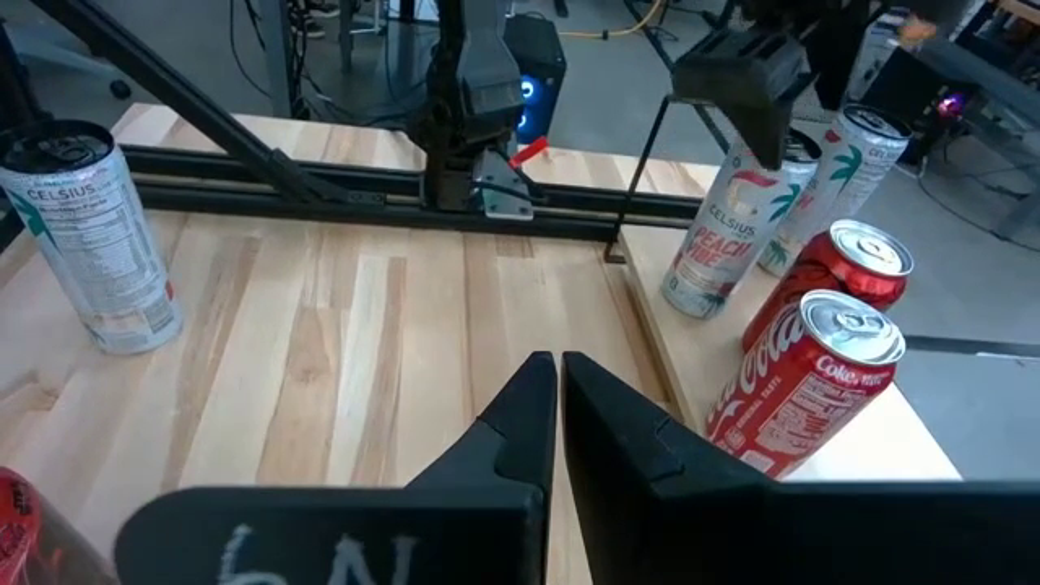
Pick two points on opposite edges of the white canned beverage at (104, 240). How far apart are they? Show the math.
Physical size ≈ 15.7 cm
Endpoints: (34, 124), (165, 341)
Size in pixels = √((165 − 34)² + (341 − 124)²) = 253 px
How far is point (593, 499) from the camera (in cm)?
7.9
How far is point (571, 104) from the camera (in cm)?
279.5
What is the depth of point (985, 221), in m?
2.648
